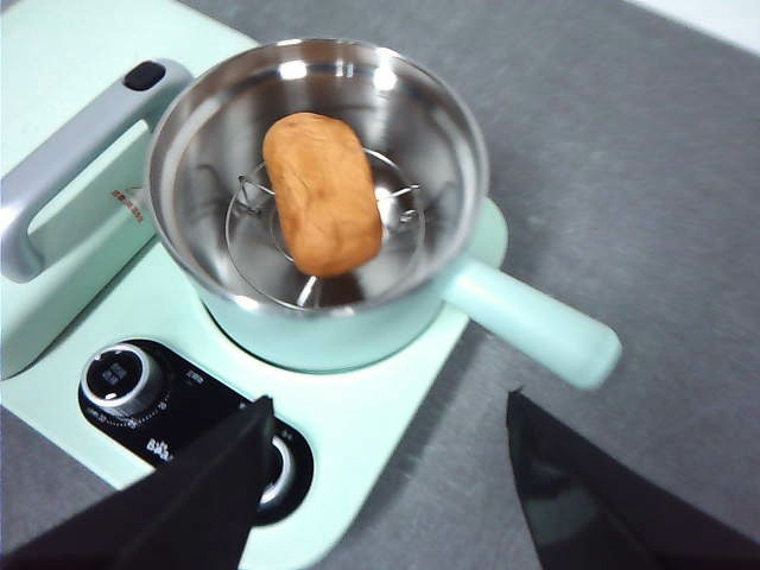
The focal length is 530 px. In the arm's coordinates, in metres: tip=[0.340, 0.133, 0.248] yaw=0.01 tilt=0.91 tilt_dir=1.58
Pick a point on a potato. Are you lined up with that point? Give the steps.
Potato: pixel (321, 194)
Spot straight below the gripper: (385, 527)
Gap right in the image ≈ -0.032 m
Gap up in the image ≈ 0.123 m
Image right, in the arm's axes = (cos(yaw), sin(yaw)) = (cos(0.01), sin(0.01)) = (1.000, 0.010)
Image up, in the arm's axes = (-sin(yaw), cos(yaw)) = (-0.010, 1.000)
Move = gap right × image right + gap up × image up = -0.032 × (1.000, 0.010) + 0.123 × (-0.010, 1.000) = (-0.033, 0.123) m
Target = tip + move = (0.340, 0.133) + (-0.033, 0.123) = (0.307, 0.256) m
Length of the move = √((-0.033)² + 0.123²) = 0.127 m
Lined up (within 0.02 m)? 0.127 ≥ 0.02, so no
